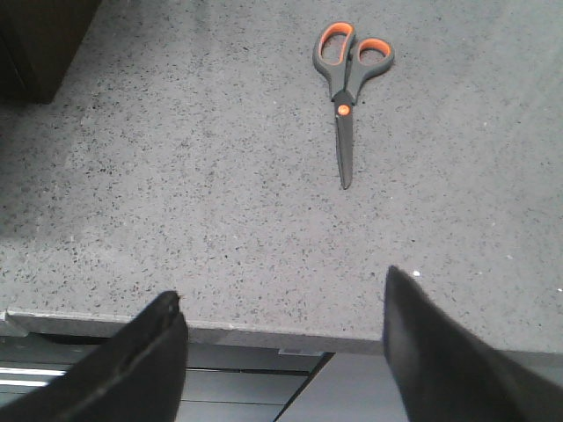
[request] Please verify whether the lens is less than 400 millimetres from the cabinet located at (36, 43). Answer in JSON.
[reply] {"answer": true}
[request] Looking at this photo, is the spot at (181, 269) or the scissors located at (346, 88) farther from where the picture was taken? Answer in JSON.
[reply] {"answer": "scissors located at (346, 88)"}
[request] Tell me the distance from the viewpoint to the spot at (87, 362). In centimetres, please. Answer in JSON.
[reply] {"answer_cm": 8.0}
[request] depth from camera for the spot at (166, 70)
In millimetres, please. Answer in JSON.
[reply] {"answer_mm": 390}
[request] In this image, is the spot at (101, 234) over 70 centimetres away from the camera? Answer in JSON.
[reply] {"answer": false}
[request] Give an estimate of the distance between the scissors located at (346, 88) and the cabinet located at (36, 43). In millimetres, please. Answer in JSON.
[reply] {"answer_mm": 252}
